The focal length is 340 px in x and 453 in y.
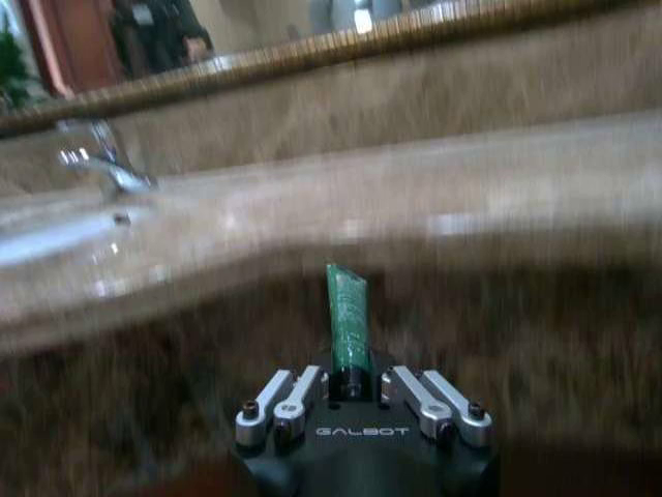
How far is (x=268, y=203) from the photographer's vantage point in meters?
0.502

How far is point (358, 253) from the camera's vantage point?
1.177 feet

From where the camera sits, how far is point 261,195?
550 millimetres

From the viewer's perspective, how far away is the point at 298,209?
453mm

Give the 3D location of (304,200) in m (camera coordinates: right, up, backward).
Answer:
(-0.043, 0.060, -0.489)

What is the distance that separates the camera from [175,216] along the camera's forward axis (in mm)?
520

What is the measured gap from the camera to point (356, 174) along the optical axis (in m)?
0.575

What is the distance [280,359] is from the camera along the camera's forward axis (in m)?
0.418

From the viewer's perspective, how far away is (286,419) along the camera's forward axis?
0.417 feet

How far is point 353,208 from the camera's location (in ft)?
1.382
